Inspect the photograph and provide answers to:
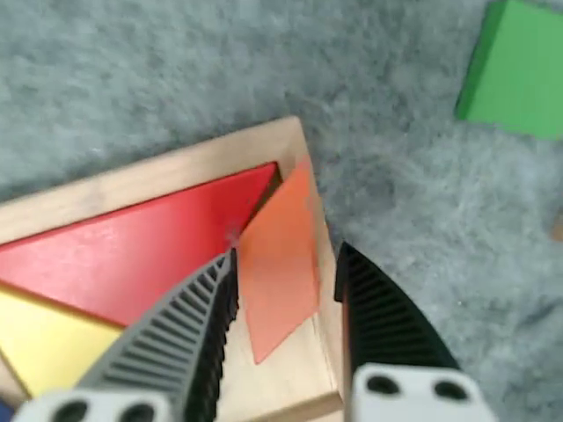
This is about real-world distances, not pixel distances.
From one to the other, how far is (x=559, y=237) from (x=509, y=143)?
3.1 centimetres

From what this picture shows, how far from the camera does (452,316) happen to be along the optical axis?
4.57 inches

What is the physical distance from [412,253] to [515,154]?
0.036 m

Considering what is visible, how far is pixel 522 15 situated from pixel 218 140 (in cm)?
7.3

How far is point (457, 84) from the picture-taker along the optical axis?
96mm

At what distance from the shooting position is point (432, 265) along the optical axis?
11.1 cm

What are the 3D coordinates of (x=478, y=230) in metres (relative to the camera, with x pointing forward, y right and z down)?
(0.108, 0.055, 0.007)

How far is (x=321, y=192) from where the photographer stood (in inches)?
4.11

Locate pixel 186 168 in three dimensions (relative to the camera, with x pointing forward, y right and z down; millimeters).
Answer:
(96, -21, -9)

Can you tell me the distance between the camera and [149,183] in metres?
0.097

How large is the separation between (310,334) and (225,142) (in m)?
0.062

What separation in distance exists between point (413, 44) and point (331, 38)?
0.062 feet

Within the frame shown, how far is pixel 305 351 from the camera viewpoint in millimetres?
120

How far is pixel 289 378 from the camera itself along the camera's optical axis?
12.4 cm

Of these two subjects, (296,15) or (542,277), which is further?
(542,277)

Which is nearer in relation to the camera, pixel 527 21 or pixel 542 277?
pixel 527 21

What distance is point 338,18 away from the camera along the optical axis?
91 mm

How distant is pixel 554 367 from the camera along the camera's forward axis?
121 millimetres

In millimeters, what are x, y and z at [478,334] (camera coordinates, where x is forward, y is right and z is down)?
(118, 60, 38)

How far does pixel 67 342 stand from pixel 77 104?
0.065 meters
